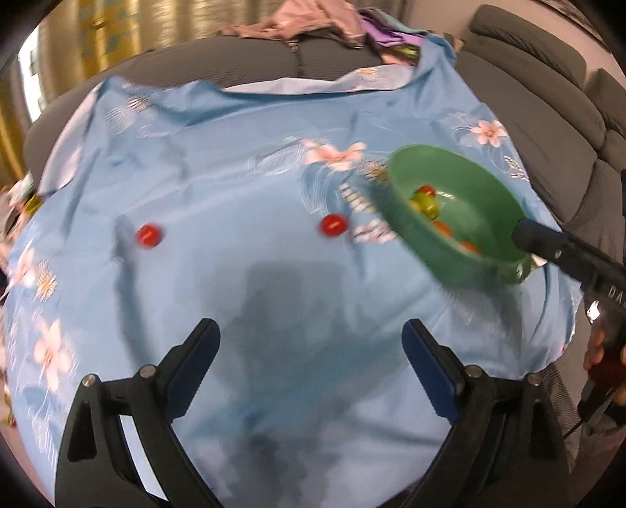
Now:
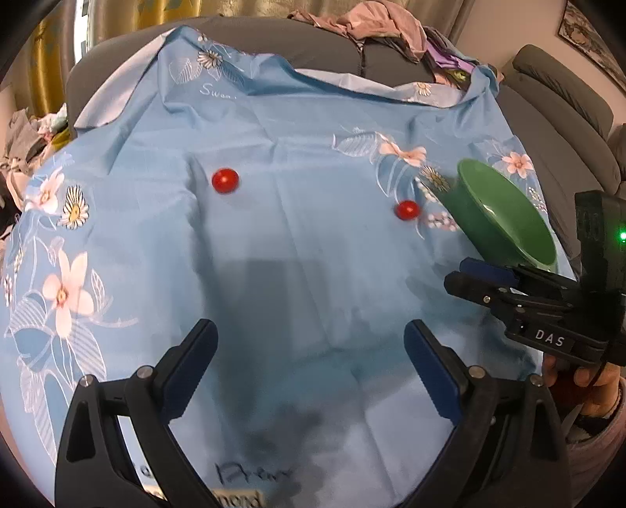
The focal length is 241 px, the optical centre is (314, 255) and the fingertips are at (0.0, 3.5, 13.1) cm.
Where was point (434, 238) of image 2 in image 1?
[363, 255]
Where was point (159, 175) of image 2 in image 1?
[97, 243]
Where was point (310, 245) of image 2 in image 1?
[224, 291]
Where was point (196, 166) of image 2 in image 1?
[123, 228]
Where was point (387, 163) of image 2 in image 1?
[311, 174]
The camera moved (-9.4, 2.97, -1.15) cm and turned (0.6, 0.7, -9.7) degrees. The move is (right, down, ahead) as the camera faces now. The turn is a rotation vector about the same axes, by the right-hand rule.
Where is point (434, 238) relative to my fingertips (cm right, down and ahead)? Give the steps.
Same point in image 1: (363, 255)
Lens distortion: too large to triangulate
Depth ≈ 25.8 cm
Right of the camera ≈ 14.3 cm
Down from the camera ≈ -1.9 cm
Offset = (right, down, depth) − fingertips = (14.3, -1.9, 25.8) − (0.0, 3.5, 13.1) = (14.3, -5.4, 12.7) cm
Between the fingers? no
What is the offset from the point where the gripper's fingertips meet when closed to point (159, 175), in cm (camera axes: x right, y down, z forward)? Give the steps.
Same point in image 1: (97, 243)
Lens distortion: too large to triangulate
Depth ≈ 20.7 cm
Right of the camera ≈ -16.5 cm
Down from the camera ≈ -8.6 cm
Offset = (right, down, depth) − fingertips = (-16.5, -8.6, 20.7) − (0.0, 3.5, 13.1) = (-16.5, -12.1, 7.6) cm
Between the fingers? no
